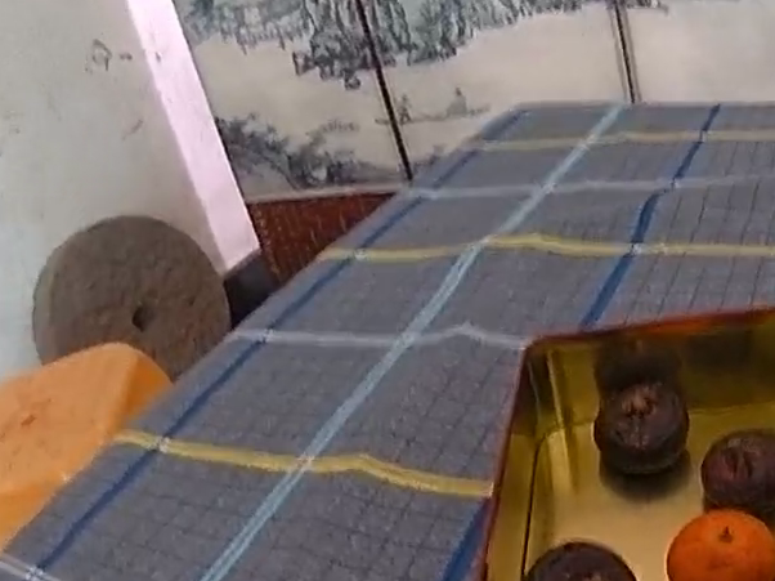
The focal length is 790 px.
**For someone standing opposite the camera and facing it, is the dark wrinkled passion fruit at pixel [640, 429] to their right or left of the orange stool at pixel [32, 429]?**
Left

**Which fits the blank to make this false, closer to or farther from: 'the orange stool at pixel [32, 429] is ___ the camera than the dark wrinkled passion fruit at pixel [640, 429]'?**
Closer to

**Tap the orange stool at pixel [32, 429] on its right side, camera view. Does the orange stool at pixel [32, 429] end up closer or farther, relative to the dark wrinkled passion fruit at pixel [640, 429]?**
Farther

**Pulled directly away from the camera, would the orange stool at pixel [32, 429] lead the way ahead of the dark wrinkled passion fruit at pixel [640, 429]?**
Yes

